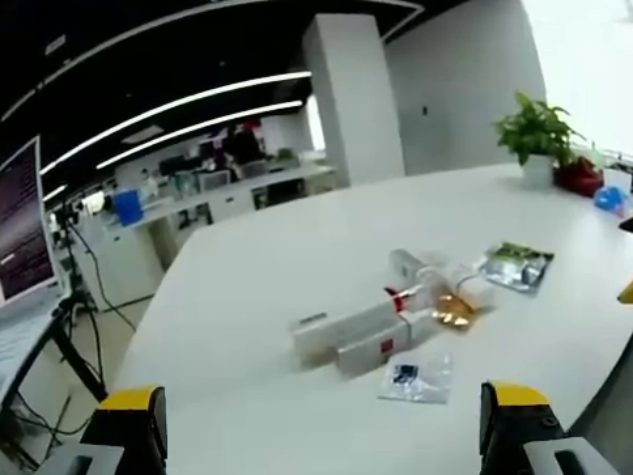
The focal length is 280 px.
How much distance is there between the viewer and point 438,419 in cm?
17.3

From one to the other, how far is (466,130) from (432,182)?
6.372 ft

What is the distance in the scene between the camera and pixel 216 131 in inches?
185.39

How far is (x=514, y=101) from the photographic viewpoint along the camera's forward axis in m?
1.787

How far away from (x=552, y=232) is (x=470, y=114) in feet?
8.195

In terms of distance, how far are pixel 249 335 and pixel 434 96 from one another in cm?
322.7

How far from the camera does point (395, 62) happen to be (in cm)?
299.5

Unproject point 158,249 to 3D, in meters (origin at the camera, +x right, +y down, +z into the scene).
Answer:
(-1.742, 0.088, 2.720)

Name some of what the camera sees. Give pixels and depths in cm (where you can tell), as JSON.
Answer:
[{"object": "small clear sachet", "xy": [416, 377]}, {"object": "potted plant", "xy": [539, 138]}, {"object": "white tube", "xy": [425, 272], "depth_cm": 35.8}, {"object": "white table", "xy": [262, 471], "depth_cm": 15.6}, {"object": "small amber jar", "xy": [454, 308], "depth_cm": 30.0}, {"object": "green-and-black pouch", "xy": [518, 264], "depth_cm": 35.2}]

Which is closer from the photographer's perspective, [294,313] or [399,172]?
[294,313]

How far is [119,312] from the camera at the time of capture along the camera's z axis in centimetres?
210.1

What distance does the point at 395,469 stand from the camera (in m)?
0.142

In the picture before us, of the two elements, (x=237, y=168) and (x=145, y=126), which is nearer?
(x=237, y=168)

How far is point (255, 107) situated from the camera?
15.607ft

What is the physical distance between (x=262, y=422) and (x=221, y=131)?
5.248 metres

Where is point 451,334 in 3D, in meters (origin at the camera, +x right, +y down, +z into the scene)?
(0.150, 0.102, 0.265)

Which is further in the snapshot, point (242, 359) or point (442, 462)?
point (242, 359)

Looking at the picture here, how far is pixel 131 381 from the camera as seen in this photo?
27.0cm
